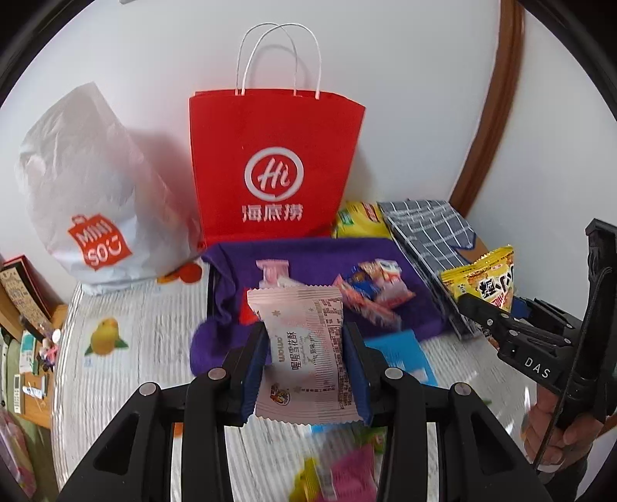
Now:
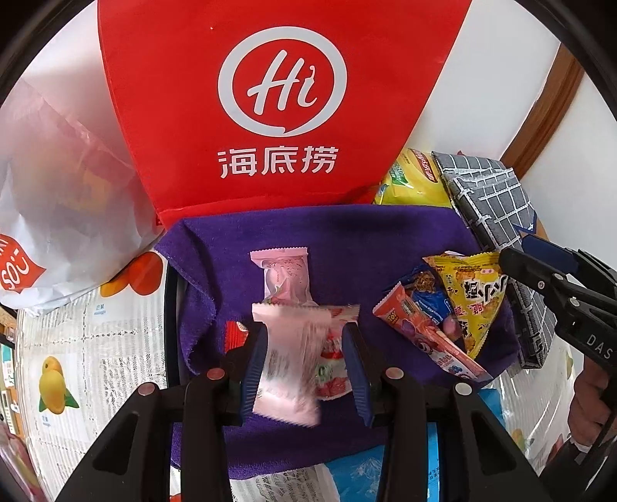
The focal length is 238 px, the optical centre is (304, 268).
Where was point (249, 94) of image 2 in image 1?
[258, 179]
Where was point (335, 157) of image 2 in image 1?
[301, 211]
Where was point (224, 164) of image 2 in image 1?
[244, 214]
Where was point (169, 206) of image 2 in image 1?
[213, 234]
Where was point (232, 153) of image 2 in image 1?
[249, 208]
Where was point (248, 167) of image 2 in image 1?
[256, 215]
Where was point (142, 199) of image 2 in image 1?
[192, 230]
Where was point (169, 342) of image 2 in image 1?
[211, 298]
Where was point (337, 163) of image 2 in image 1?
[303, 215]
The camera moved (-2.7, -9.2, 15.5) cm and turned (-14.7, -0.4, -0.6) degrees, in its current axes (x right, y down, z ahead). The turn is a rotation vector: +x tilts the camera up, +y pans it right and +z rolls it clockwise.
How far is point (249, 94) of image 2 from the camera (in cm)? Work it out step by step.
Same point in image 1: (258, 179)
Lens distortion: too large to triangulate
Estimated depth ≈ 11.7 cm
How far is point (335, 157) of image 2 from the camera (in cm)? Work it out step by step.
Same point in image 1: (301, 211)
Lens distortion: too large to triangulate
Estimated depth ≈ 17.9 cm
